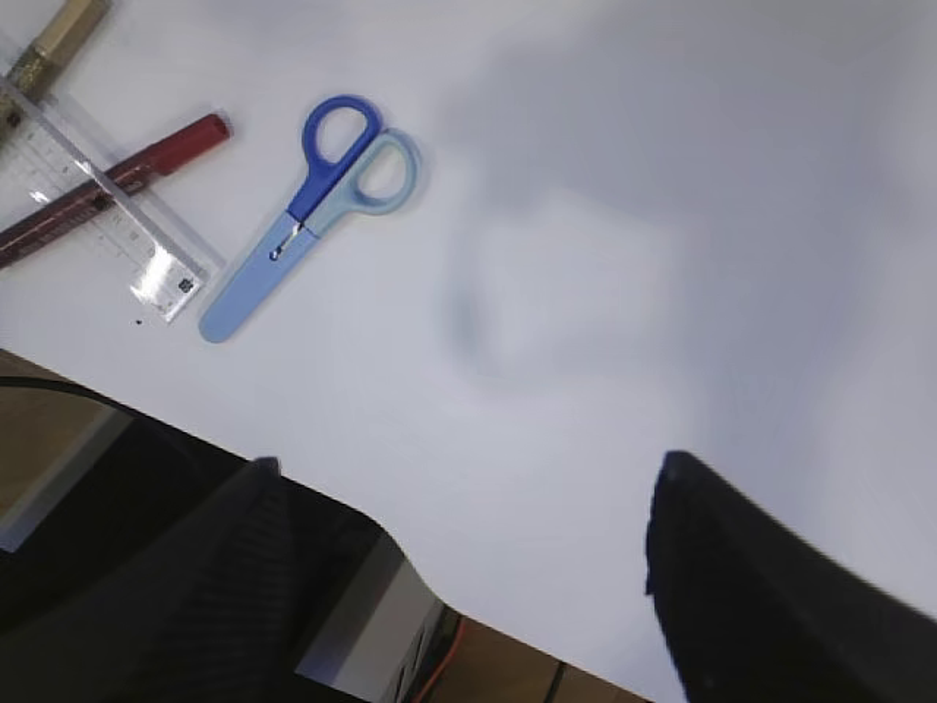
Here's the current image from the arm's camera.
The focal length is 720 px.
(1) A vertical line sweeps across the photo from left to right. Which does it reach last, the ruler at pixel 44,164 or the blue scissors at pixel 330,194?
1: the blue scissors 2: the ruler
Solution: 1
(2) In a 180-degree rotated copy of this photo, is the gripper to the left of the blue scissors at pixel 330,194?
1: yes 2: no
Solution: 1
